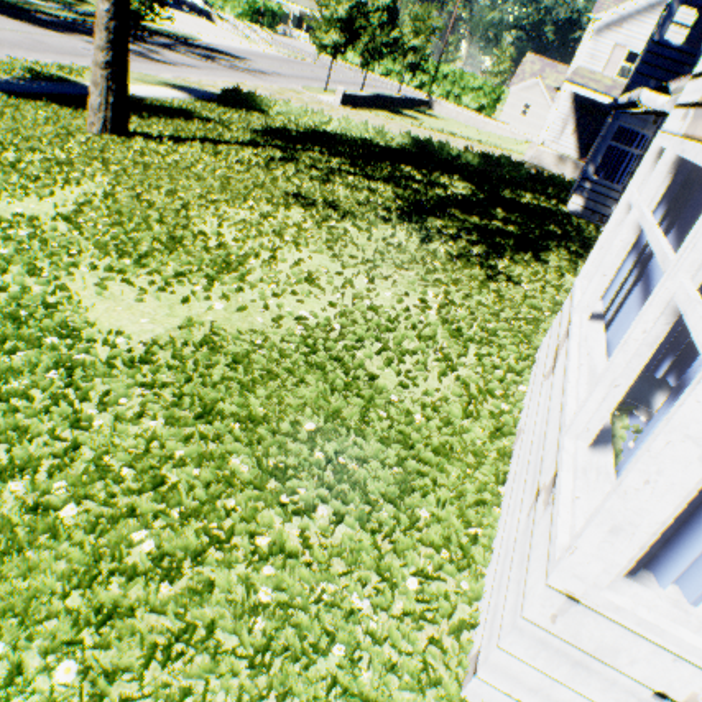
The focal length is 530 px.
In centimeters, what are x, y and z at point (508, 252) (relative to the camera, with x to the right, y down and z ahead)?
(281, -176, 923)

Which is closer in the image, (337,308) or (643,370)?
(643,370)

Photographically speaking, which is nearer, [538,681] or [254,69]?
[538,681]

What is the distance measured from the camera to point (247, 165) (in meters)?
11.3

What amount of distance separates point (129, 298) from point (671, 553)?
5.00 metres

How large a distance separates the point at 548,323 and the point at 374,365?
299cm

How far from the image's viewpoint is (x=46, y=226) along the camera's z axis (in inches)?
258

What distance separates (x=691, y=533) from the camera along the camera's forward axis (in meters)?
2.05

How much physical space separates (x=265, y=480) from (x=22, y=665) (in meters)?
1.53

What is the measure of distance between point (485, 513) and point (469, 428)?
964 mm

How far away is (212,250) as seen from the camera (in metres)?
6.74

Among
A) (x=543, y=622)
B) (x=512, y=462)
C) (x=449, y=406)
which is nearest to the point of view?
(x=543, y=622)

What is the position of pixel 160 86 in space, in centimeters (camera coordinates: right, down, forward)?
(-692, -966, 1931)

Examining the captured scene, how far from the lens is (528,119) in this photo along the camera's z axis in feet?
214

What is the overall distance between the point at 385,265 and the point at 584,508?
19.0 ft

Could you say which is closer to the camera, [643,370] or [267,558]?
[267,558]

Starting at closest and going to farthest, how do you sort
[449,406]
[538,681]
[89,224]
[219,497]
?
[538,681] → [219,497] → [449,406] → [89,224]

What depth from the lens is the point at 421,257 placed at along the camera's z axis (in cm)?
817

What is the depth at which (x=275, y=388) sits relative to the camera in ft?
14.6

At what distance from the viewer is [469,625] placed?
2806 mm

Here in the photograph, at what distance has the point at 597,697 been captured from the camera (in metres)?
2.21

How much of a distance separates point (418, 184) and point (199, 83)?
47.7 feet

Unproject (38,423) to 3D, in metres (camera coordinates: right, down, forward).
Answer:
(-2.07, 0.48, 3.57)
